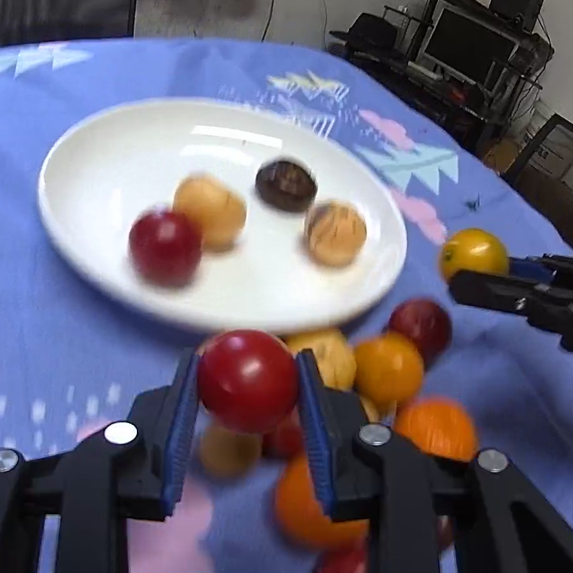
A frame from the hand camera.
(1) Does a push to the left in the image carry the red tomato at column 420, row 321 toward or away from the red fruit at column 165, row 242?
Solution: toward
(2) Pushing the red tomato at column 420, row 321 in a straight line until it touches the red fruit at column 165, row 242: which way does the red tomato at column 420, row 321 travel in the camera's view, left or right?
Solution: left
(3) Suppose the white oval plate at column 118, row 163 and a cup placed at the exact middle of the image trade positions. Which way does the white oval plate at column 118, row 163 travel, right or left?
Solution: right
